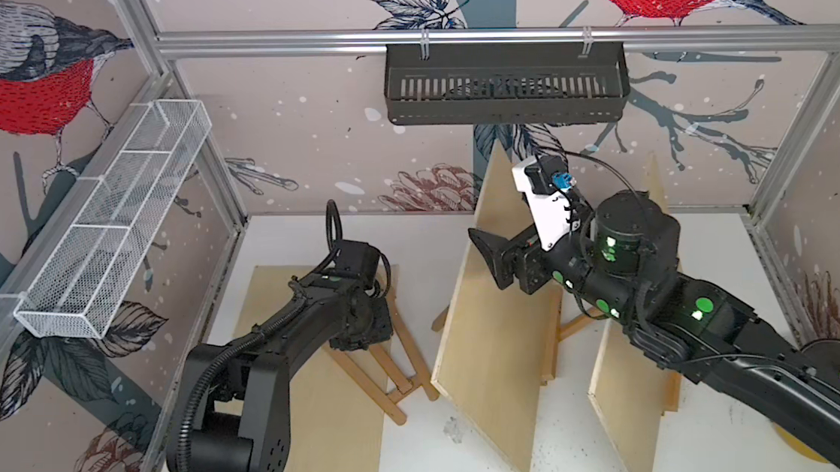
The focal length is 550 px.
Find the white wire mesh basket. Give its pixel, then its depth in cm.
(81, 284), 72.0 cm
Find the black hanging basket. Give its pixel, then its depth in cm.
(421, 88), 94.9 cm
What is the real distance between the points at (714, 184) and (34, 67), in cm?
122.8
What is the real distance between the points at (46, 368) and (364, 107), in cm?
66.7
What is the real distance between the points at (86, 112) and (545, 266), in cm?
73.2
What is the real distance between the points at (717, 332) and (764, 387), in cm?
5.6
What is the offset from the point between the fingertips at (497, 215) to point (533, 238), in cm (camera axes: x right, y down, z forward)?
3.3, 3.1, -9.0
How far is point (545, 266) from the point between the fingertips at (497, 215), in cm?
10.8
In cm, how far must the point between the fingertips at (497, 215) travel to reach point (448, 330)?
15.1
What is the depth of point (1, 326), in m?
0.617
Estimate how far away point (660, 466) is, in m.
0.823
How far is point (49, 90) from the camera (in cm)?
74.9
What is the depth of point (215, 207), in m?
1.203
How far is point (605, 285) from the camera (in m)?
0.527
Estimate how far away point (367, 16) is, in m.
0.937
